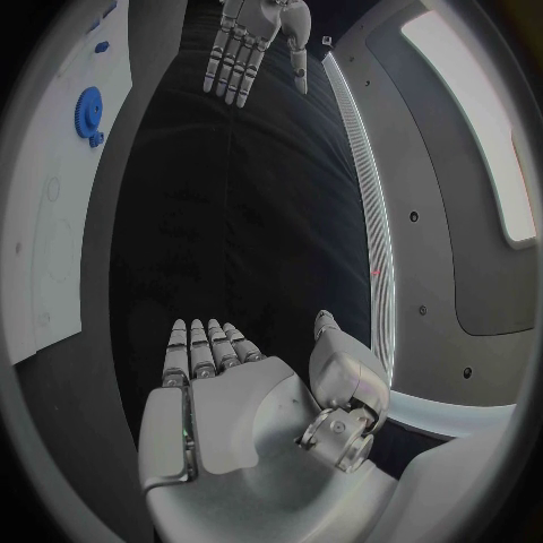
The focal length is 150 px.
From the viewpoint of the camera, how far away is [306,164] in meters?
0.906

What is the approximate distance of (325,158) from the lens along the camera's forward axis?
1.042 meters

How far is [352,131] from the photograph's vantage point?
135.6cm

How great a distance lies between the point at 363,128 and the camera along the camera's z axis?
1.290 meters

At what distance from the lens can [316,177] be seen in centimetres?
93.9
